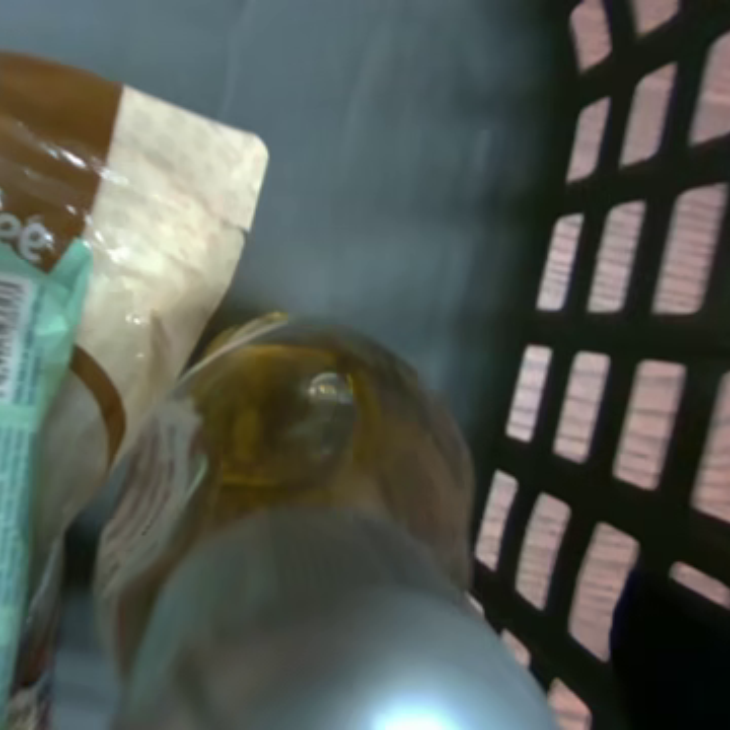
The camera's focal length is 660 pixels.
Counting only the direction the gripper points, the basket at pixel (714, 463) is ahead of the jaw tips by 3 centimetres.
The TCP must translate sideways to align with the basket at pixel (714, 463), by 8 centimetres right.
